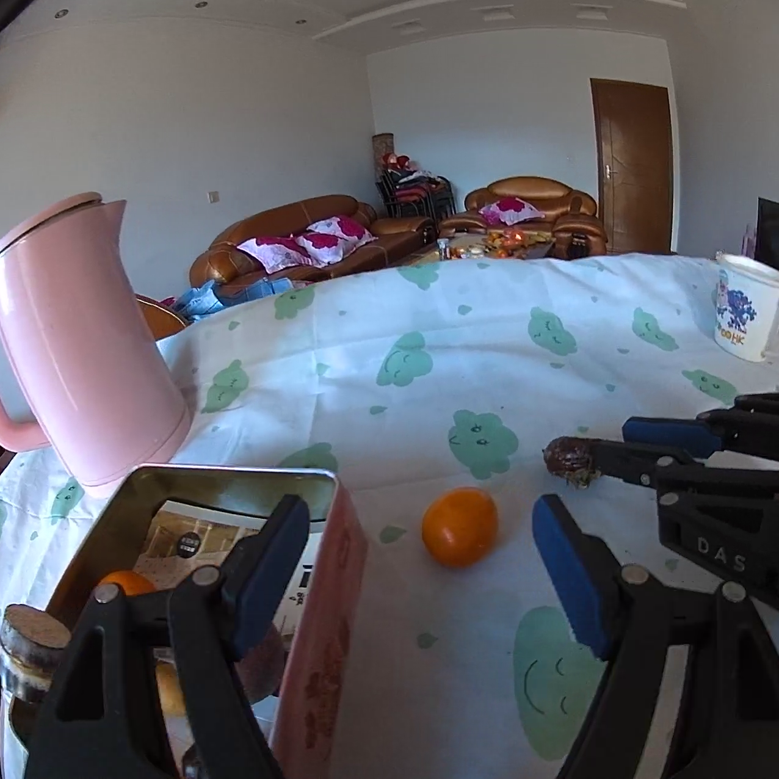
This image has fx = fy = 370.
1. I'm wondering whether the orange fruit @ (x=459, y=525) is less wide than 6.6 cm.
yes
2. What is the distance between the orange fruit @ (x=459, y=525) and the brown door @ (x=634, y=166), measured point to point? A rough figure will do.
446 cm
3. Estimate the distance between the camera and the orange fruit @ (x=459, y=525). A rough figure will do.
15 cm
